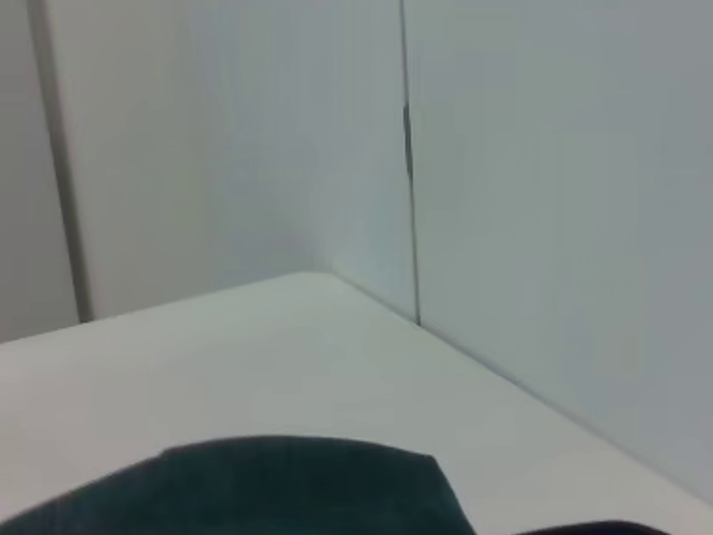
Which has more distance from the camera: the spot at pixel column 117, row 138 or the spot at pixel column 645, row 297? The spot at pixel column 117, row 138.
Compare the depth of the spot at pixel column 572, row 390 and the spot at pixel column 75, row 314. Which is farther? The spot at pixel column 75, row 314.
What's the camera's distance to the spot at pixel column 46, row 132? 1.416 meters.
